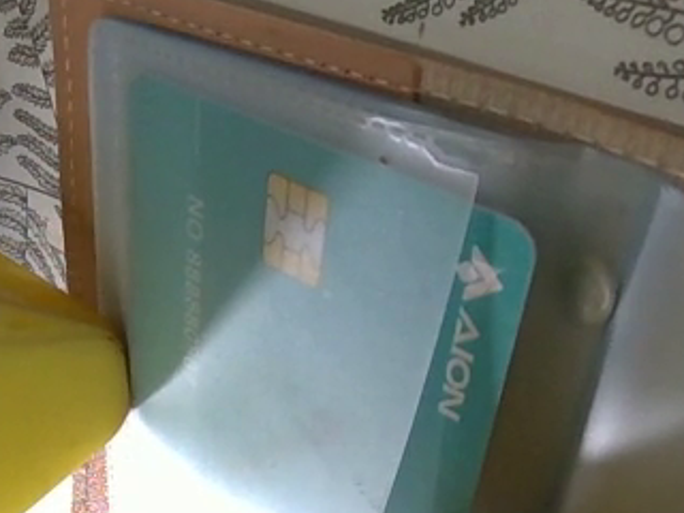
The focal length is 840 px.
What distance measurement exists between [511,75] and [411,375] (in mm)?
31

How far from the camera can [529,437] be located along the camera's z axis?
0.082m

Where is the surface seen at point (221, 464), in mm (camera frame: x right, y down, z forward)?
(-16, 28, 112)

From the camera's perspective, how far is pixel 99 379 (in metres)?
0.115

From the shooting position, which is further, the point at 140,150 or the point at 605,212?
the point at 140,150

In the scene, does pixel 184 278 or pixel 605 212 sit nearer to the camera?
pixel 605 212

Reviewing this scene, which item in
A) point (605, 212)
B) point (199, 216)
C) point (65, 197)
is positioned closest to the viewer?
point (605, 212)

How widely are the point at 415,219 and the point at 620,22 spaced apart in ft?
0.082

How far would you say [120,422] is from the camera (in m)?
0.121

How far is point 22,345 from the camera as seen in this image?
0.106m

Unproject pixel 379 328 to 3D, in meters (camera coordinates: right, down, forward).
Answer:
(0.004, 0.007, 0.087)

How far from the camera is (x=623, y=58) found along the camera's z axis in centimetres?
7.3

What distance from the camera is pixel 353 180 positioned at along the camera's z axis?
8.4cm

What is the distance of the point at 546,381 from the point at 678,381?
12mm

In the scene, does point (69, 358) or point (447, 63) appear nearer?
point (447, 63)

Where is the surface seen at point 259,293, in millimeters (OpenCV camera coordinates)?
(-10, 4, 97)

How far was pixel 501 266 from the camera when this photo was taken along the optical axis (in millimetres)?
76

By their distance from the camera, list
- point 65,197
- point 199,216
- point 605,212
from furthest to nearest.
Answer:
point 65,197 > point 199,216 > point 605,212

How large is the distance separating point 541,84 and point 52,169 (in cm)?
9.0

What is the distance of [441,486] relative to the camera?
0.287 feet

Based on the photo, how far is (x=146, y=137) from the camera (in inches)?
4.04

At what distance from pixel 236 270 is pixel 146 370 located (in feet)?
0.096
